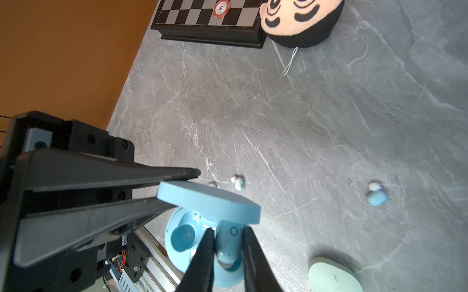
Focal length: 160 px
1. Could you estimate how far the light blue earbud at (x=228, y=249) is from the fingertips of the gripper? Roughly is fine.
1 centimetre
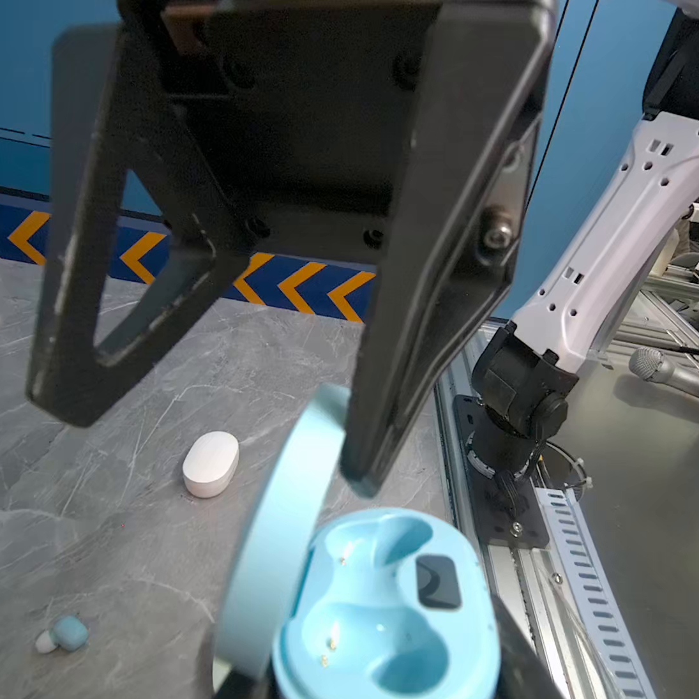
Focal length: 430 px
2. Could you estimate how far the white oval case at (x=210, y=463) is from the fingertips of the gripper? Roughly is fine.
33 centimetres
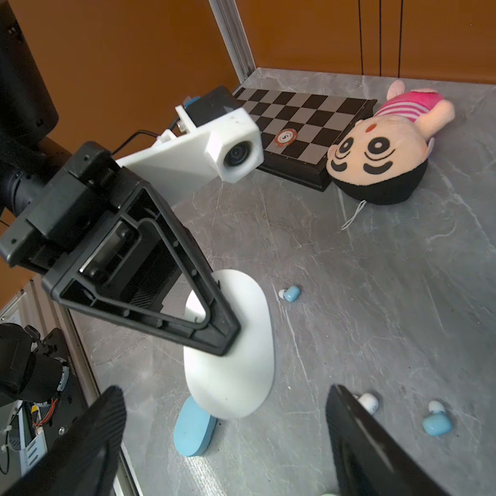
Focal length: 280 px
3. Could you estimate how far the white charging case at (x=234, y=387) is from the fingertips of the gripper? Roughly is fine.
2 centimetres
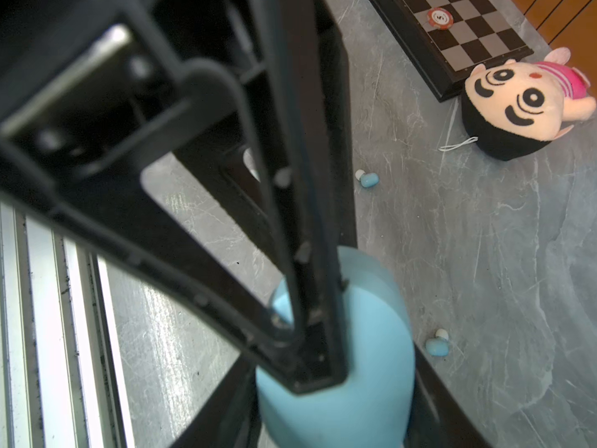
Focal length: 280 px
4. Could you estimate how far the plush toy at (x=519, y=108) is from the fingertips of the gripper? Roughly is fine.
33 centimetres
